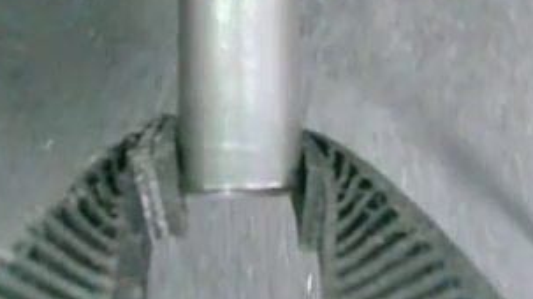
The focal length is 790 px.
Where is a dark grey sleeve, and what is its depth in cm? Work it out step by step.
Pixel: (238, 60)
Edge pixels: (178, 70), (298, 70)
Size in the image = 298 - 178 = 120 px
Real size ≈ 1.9 cm
Distance from the camera = focal length · real size / size in the image = 790 · 1.9 / 120 = 12.5 cm
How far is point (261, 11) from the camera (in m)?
0.13
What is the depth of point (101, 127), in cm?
17.1
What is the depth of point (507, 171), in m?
0.17
